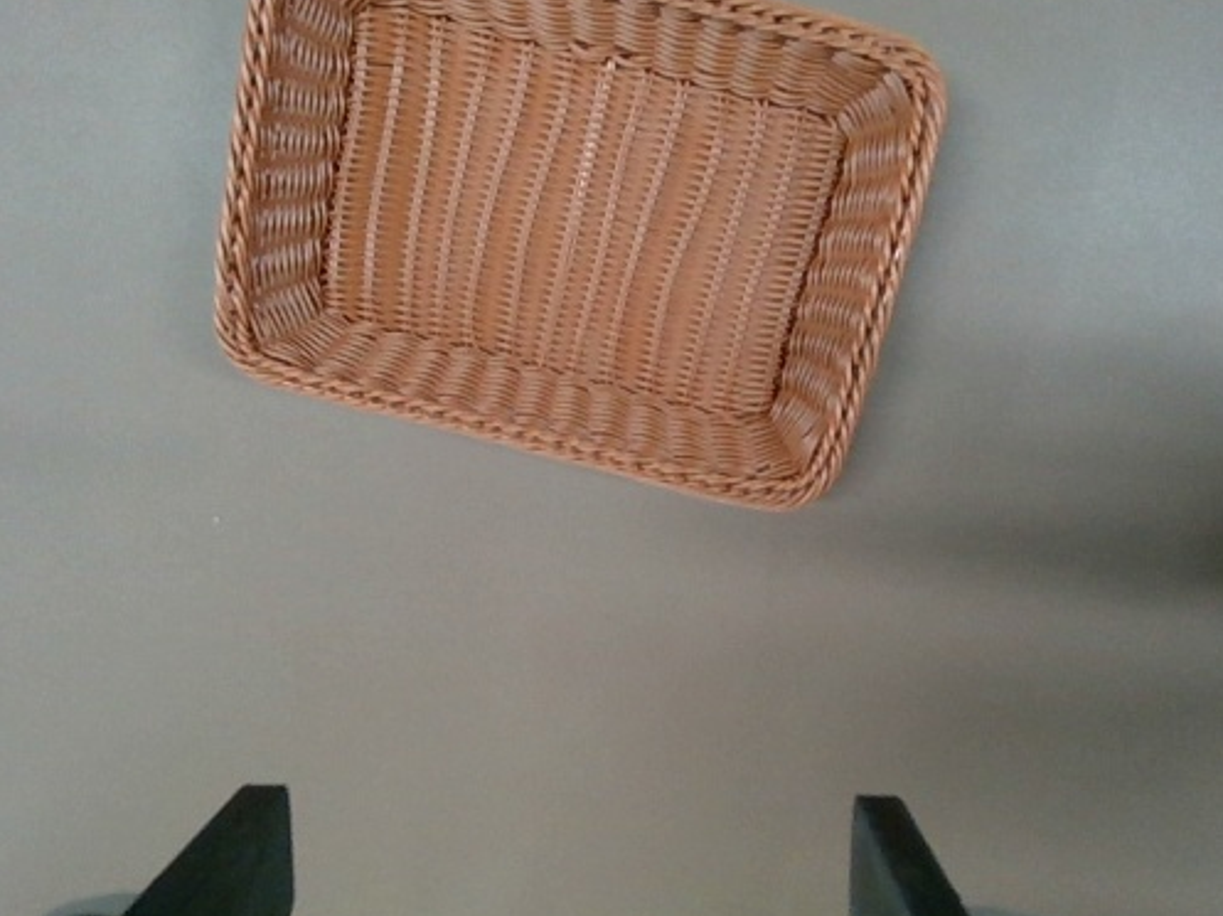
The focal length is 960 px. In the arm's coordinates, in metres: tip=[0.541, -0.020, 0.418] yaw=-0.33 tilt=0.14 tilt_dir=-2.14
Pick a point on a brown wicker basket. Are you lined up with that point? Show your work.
Brown wicker basket: at (567, 203)
Going straight down, the gripper lands at: (636, 448)
Gap right in the picture ≈ -0.038 m
Gap up in the picture ≈ 0.133 m
Picture right, in the arm's axes = (cos(yaw), sin(yaw)) = (cos(-0.33), sin(-0.33)) = (0.946, -0.324)
Picture up, in the arm's axes = (-sin(yaw), cos(yaw)) = (0.324, 0.946)
Move = gap right × picture right + gap up × picture up = -0.038 × (0.946, -0.324) + 0.133 × (0.324, 0.946) = (0.007, 0.138) m
Goal = tip + move = (0.541, -0.020) + (0.007, 0.138) = (0.548, 0.118) m
Distance to move = √(0.007² + 0.138²) = 0.138 m
Lined up (within 0.02 m)? 0.138 ≥ 0.02, so no
